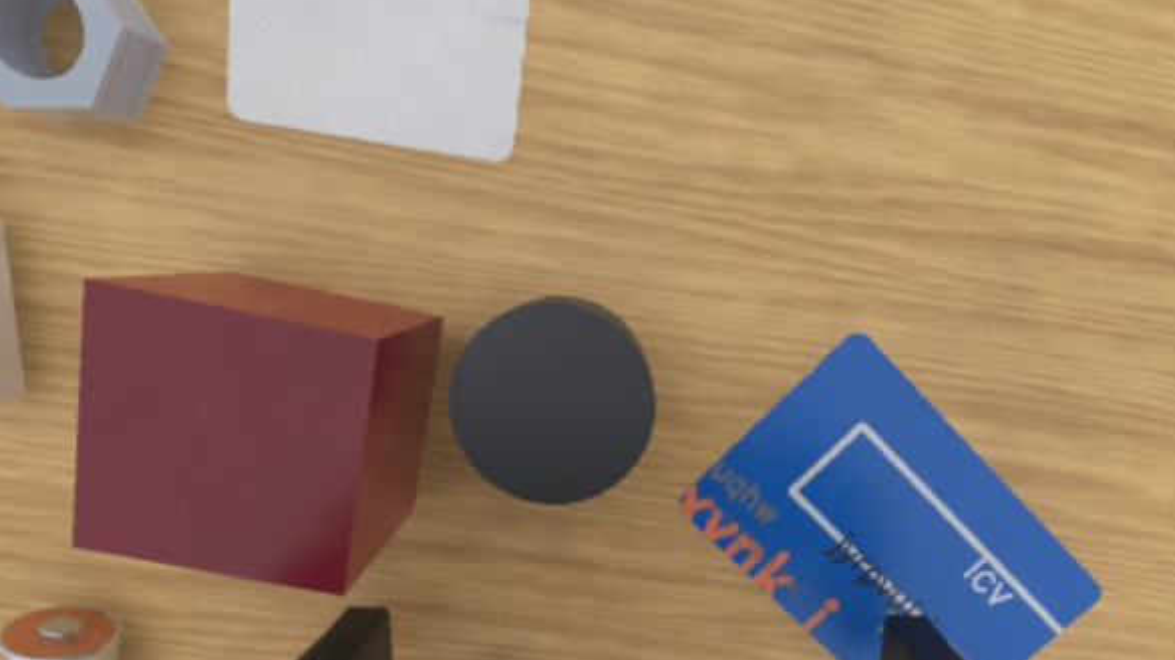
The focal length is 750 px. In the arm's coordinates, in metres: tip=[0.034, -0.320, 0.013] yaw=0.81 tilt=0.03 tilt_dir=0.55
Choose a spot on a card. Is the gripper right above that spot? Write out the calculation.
Card: pixel (886, 524)
Spot straight below the gripper: (635, 628)
Offset right in the image ≈ 0.055 m
Offset up in the image ≈ 0.026 m
Image right, in the arm's axes = (cos(yaw), sin(yaw)) = (cos(0.81), sin(0.81)) = (0.689, 0.724)
Image up, in the arm's axes = (-sin(yaw), cos(yaw)) = (-0.724, 0.689)
Move = offset right * image right + offset up * image up = 0.055 * (0.689, 0.724) + 0.026 * (-0.724, 0.689) = (0.019, 0.058) m
Target = tip + move = (0.034, -0.320) + (0.019, 0.058) = (0.053, -0.262) m
Distance to move = sqrt(0.019^2 + 0.058^2) = 0.061 m
Lined up (within 0.02 m)? 0.061 >= 0.02, so no
